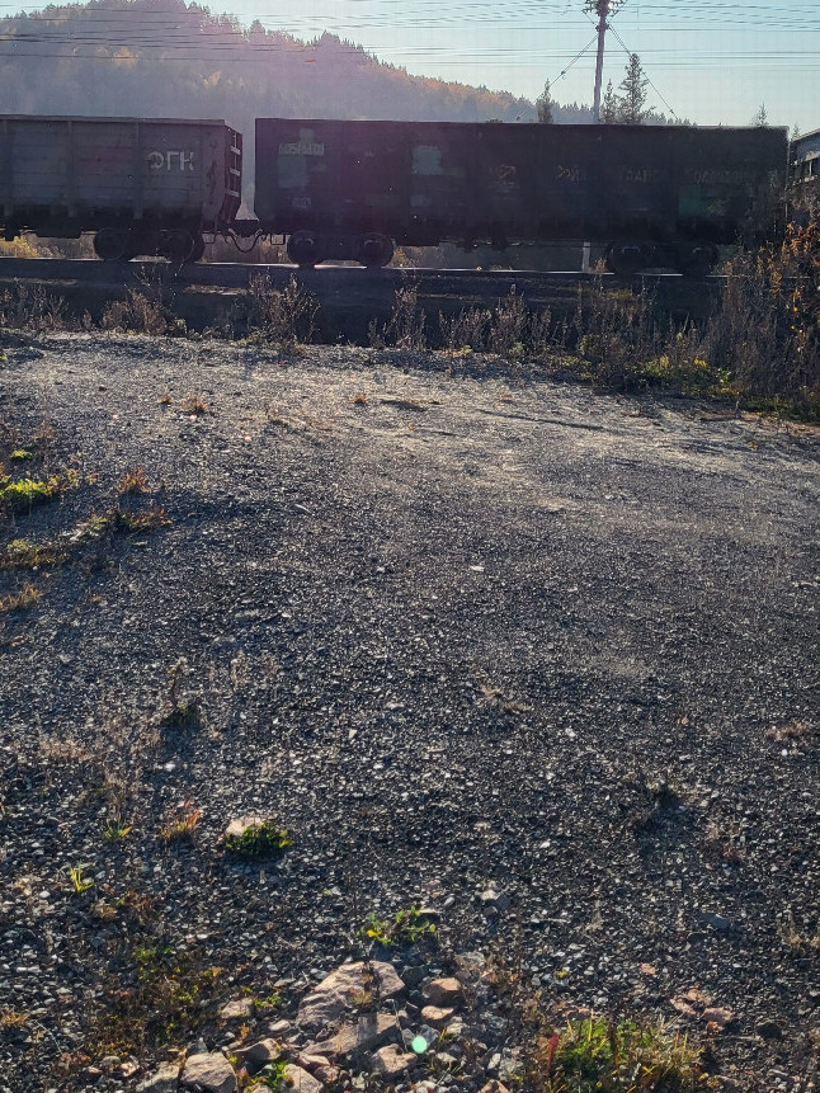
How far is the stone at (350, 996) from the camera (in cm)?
298.2
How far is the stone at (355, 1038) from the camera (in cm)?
284.8
